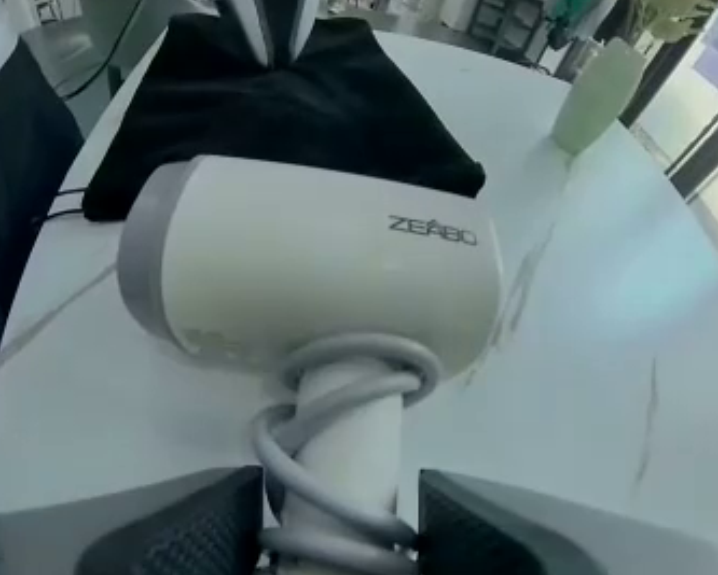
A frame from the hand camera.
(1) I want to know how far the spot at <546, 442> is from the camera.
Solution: 14.0 centimetres
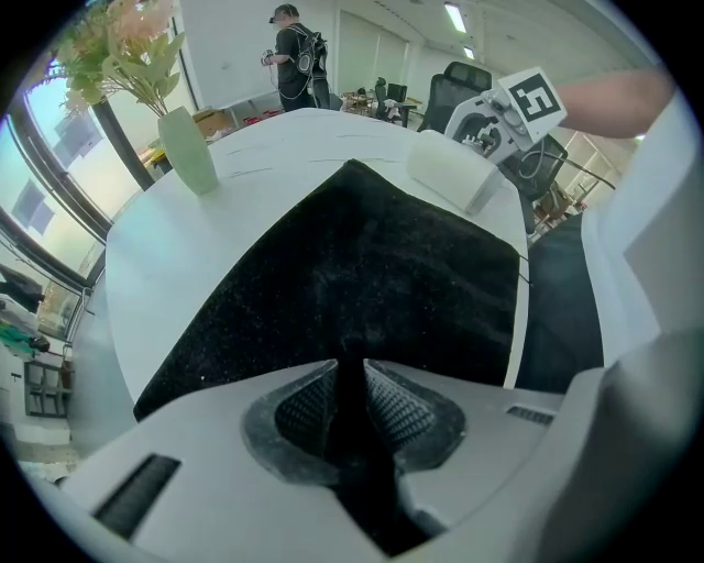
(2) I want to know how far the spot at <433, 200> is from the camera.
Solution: 19.5 centimetres
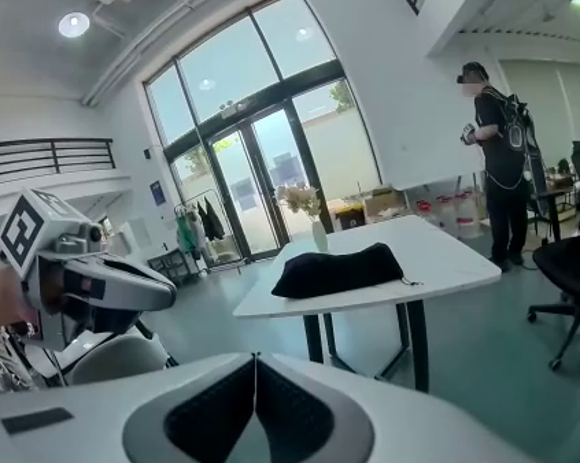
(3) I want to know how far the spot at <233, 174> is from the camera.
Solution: 355.5 centimetres
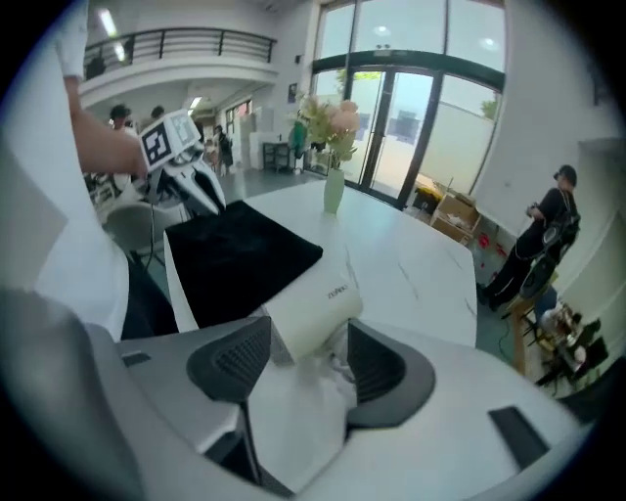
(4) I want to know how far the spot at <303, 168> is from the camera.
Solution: 359.1 centimetres
